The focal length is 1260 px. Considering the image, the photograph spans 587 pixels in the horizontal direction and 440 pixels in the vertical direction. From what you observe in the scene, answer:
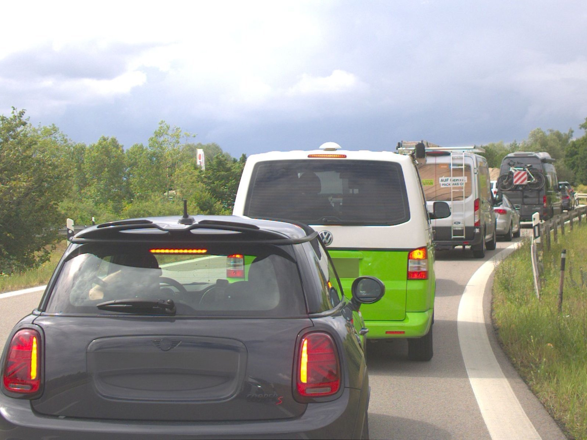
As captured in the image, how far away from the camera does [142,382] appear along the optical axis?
531 cm

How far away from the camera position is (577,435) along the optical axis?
328 inches

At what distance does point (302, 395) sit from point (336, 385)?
0.16 m

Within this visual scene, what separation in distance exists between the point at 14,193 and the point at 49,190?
11.0 feet

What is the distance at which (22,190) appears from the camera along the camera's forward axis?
3080cm

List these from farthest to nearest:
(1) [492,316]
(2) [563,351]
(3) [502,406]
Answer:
(1) [492,316]
(2) [563,351]
(3) [502,406]

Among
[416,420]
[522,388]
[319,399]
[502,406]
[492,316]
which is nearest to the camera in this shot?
[319,399]

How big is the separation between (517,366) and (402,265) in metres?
1.59

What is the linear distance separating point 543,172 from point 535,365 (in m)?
36.1

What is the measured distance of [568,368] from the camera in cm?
1077

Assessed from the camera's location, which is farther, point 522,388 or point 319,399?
point 522,388

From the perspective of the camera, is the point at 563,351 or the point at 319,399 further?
the point at 563,351

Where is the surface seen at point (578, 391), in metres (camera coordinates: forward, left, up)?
(9.89, -2.23, -1.34)

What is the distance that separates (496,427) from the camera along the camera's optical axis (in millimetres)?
8364

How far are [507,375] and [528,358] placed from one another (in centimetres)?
122

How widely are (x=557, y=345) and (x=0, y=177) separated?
2257cm

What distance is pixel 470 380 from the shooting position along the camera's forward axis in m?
10.4

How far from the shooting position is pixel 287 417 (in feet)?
17.1

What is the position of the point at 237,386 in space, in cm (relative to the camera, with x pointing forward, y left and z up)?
(516, 23, -68)

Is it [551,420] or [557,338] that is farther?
[557,338]

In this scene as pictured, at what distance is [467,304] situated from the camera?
17723 millimetres

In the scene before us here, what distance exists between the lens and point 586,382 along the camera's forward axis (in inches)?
393

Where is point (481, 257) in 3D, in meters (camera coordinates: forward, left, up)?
(29.05, -4.33, -0.87)
